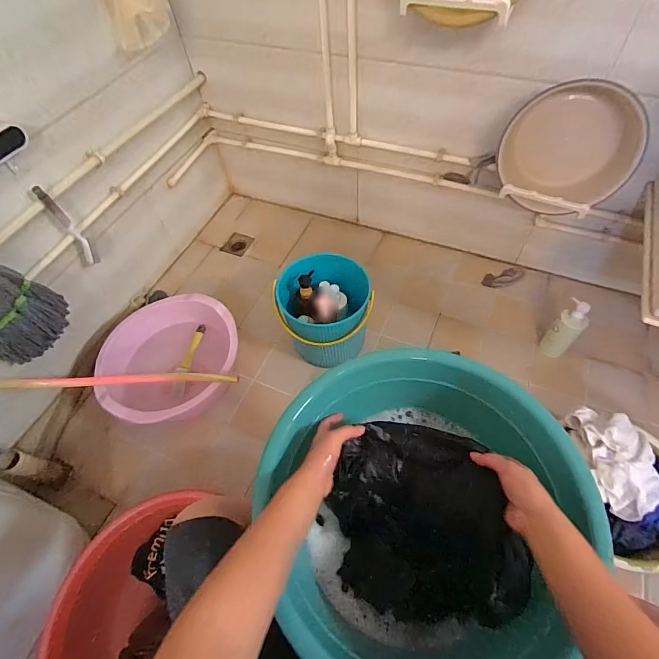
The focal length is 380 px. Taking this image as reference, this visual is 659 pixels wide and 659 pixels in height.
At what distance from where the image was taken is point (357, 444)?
21.86 inches

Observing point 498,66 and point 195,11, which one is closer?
point 498,66

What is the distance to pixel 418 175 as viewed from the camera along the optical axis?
122.7 cm

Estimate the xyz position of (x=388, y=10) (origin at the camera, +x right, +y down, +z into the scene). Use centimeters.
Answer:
(14.3, -77.1, 92.7)

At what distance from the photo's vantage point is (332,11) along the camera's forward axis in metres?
0.97

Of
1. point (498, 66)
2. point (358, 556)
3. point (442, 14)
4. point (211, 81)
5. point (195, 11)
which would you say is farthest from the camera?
point (211, 81)

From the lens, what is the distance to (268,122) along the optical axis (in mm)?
1339

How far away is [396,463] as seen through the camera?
556mm

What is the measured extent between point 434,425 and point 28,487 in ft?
3.21

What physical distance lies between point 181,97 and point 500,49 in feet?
3.19

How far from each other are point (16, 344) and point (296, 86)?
1.07 meters

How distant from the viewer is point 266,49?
1170 mm

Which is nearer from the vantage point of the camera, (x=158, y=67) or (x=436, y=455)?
(x=436, y=455)

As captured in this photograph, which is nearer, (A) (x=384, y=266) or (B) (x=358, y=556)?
(B) (x=358, y=556)

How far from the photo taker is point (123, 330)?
3.566ft

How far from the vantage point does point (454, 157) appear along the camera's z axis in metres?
1.12

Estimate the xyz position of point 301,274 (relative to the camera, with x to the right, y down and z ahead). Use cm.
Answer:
(-7.8, -15.6, 108.7)

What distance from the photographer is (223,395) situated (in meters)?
1.11

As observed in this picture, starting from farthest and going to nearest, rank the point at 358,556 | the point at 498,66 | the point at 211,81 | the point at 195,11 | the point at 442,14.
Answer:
the point at 211,81, the point at 195,11, the point at 498,66, the point at 442,14, the point at 358,556

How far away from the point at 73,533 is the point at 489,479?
81.9 cm

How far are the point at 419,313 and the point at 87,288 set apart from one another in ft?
3.38

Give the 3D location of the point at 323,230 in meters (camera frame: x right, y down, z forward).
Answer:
(-0.023, -0.384, 1.489)

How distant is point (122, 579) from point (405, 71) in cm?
139.1
